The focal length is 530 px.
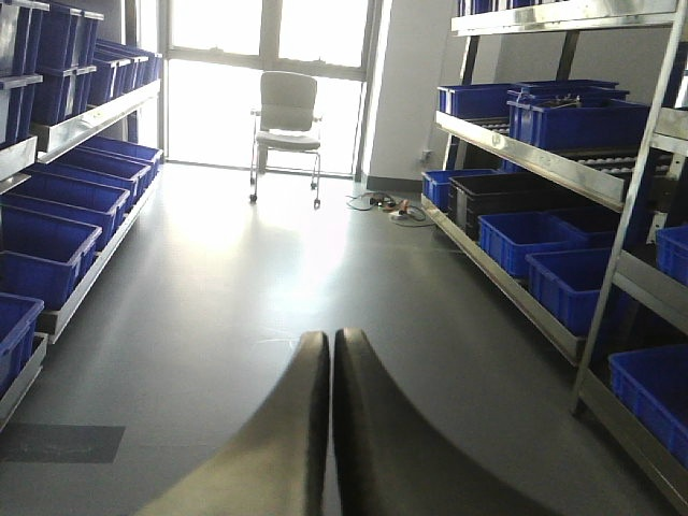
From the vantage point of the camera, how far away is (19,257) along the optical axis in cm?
151.6

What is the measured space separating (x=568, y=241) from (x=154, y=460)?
177.6cm

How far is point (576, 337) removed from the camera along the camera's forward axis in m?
1.777

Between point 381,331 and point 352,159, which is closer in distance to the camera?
point 381,331

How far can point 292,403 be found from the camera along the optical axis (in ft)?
0.277

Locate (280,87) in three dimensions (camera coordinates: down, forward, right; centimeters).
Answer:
(-109.4, 392.0, -38.3)

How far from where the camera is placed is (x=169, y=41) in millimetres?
4248

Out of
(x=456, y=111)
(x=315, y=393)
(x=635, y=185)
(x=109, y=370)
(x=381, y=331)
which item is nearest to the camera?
(x=315, y=393)

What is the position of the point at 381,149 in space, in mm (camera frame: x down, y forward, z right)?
(-701, 4334, 403)

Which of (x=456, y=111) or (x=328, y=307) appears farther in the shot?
(x=456, y=111)

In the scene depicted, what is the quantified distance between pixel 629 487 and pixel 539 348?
71.0 centimetres

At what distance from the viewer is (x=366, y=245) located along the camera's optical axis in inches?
120.00

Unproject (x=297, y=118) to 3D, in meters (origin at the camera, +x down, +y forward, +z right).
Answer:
(-0.881, 3.997, -0.261)

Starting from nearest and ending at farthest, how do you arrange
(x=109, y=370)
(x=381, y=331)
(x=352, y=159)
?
1. (x=109, y=370)
2. (x=381, y=331)
3. (x=352, y=159)

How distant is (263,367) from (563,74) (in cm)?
271.1

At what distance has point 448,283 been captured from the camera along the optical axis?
8.677ft

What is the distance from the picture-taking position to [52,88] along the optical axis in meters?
1.375

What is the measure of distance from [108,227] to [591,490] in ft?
5.869

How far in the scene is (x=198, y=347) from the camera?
73.48 inches

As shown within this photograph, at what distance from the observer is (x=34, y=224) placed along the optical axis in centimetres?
179.7

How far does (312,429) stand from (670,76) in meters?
1.660

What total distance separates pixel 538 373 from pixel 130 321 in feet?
4.952

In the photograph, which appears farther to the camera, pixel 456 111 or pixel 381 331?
pixel 456 111
